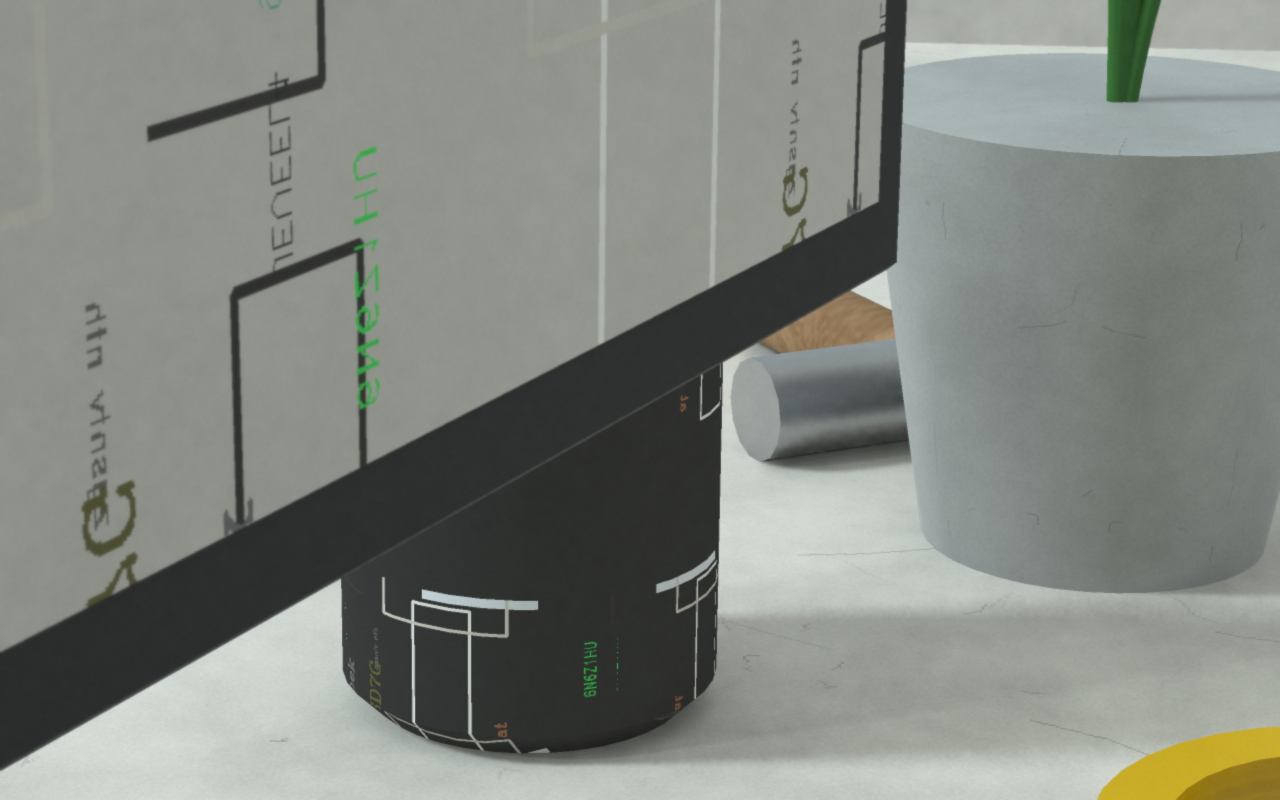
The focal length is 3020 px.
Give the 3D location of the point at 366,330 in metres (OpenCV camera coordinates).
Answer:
(-0.028, -0.007, 0.308)

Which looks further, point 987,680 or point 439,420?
point 987,680

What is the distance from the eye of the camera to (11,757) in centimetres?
26.7

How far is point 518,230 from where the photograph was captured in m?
0.33

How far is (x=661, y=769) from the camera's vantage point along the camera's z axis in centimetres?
59.1

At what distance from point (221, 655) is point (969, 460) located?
17.5 centimetres

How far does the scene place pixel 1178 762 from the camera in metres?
0.54

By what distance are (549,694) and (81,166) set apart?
0.34 metres

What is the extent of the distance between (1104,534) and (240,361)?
1.373 feet

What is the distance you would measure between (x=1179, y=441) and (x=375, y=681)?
19.2 centimetres

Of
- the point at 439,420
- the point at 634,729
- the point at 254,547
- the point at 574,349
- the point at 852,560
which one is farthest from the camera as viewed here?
the point at 852,560

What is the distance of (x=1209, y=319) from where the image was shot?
0.66 meters

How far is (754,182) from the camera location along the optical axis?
1.275ft

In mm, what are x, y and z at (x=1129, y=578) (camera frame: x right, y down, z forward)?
(111, 41, 685)

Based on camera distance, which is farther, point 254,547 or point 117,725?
point 117,725

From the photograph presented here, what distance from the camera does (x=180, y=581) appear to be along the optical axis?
0.29 metres

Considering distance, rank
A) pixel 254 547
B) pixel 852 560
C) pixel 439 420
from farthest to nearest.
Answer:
1. pixel 852 560
2. pixel 439 420
3. pixel 254 547

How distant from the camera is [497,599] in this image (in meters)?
0.58

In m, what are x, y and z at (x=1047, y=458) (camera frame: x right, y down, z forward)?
(0.091, 0.013, 0.676)

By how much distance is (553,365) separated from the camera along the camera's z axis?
0.35m

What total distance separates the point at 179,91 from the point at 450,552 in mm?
313

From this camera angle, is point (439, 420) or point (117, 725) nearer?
point (439, 420)

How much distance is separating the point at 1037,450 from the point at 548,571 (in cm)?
14.5
